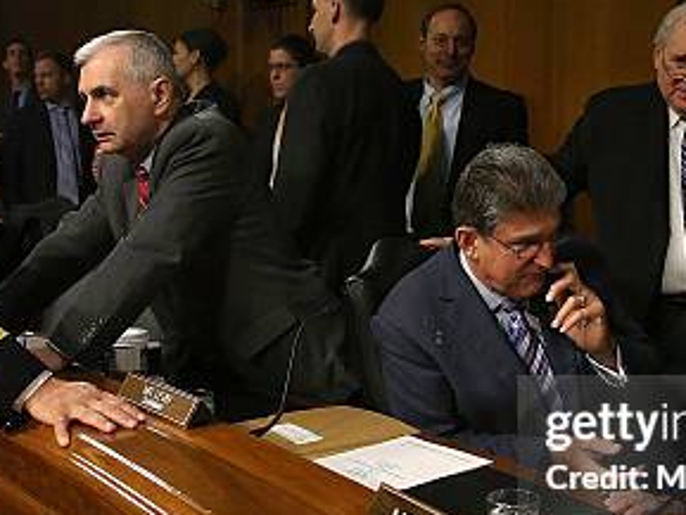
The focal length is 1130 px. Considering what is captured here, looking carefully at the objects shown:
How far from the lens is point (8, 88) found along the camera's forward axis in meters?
8.52

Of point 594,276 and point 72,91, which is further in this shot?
point 72,91

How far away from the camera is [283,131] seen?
12.0 feet

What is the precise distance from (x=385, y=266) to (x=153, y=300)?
1.74ft

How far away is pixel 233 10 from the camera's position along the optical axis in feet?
21.4

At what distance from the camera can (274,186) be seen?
3.66m

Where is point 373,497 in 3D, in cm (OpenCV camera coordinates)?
(4, 29, 134)

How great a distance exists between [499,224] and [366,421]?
48cm

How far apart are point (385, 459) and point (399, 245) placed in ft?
3.20

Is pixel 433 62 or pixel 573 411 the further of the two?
pixel 433 62

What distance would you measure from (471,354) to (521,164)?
1.24 feet

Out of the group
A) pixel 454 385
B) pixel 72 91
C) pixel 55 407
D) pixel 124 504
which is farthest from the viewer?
pixel 72 91

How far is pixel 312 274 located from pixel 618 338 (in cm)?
76

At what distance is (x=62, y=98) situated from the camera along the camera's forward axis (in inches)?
259

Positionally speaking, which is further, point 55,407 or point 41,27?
point 41,27

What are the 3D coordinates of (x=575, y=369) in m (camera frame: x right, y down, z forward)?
(0.47, 0.23, 2.27)

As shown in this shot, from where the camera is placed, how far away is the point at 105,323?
2209mm

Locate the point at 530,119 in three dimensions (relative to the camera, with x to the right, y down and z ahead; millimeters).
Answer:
(821, -601, 4912)

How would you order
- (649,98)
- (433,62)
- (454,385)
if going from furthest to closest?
(433,62) > (649,98) > (454,385)

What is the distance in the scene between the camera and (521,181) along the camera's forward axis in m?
2.13

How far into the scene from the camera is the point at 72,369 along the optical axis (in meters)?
2.05

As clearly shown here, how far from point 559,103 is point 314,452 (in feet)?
11.0

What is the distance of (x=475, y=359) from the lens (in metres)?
2.16
